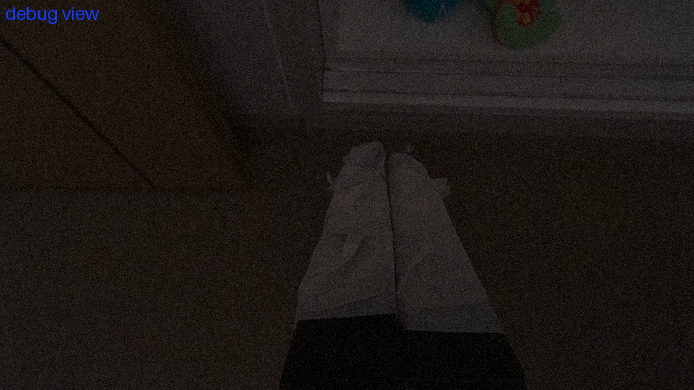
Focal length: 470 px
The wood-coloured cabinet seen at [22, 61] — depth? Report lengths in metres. Approximately 0.478 metres.
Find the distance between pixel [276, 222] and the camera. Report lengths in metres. Approximately 0.781 metres.
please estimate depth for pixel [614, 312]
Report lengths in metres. Approximately 0.703 metres.
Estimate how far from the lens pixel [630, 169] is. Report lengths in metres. Approximately 0.791 metres.
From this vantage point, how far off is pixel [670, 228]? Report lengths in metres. Approximately 0.749 metres.
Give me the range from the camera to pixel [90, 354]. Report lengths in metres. Approximately 0.713 metres.
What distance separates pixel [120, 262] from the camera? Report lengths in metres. Approximately 0.766 metres.
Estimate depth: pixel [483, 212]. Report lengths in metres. Approximately 0.773 metres.
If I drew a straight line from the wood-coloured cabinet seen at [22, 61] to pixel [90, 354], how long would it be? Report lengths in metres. Approximately 0.456 metres.
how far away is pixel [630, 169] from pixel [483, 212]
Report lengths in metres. Approximately 0.267 metres.
